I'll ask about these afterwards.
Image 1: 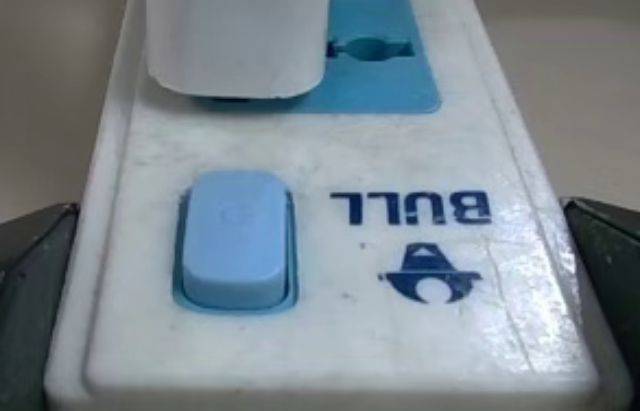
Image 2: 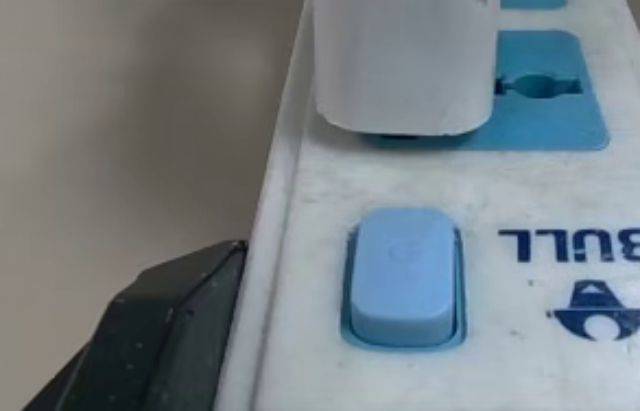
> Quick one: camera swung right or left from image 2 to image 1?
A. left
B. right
B. right
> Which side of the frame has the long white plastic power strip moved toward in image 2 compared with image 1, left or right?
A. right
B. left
A. right
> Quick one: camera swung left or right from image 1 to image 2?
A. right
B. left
B. left
